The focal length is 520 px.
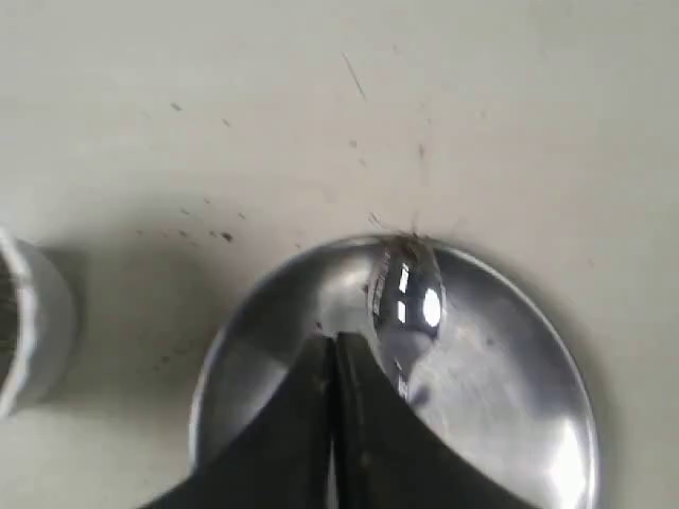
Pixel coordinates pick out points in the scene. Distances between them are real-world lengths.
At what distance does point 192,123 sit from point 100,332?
128 millimetres

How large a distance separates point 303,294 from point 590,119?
0.19 meters

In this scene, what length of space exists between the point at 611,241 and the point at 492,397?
0.11m

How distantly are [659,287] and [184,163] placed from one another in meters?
0.27

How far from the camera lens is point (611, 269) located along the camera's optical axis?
0.943 feet

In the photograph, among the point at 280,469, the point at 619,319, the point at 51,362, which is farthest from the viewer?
the point at 619,319

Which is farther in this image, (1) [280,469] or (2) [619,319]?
(2) [619,319]

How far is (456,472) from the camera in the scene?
0.07 m

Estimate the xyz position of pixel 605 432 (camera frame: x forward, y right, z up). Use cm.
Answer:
(27.5, 13.9, -10.4)

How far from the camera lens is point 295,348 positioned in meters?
0.28

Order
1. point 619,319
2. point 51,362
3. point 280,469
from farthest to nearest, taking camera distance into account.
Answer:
point 619,319
point 51,362
point 280,469

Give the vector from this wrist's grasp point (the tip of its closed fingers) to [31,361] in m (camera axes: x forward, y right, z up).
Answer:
(0.089, -0.121, -0.019)

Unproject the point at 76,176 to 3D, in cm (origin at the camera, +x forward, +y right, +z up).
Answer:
(30.4, -15.1, 3.3)

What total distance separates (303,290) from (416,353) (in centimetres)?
6.7

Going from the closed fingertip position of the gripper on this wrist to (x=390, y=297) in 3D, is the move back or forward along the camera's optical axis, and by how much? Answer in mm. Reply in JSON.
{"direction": "forward", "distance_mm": 149}

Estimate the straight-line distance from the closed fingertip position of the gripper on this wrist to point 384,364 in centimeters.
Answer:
16.6

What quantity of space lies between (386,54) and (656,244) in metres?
0.18

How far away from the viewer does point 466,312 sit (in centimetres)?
27.7

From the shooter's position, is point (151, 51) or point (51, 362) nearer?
point (51, 362)

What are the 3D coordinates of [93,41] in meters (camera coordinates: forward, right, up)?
(0.314, -0.145, 0.114)

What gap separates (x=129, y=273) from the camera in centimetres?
29.6

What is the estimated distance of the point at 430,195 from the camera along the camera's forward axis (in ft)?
0.97

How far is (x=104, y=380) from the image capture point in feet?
0.94

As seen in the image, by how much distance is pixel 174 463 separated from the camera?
0.28m

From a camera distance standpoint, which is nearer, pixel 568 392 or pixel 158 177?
pixel 568 392

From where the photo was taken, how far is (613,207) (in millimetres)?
292

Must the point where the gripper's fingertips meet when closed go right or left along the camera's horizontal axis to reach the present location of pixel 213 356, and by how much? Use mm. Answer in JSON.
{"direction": "left", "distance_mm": 63}
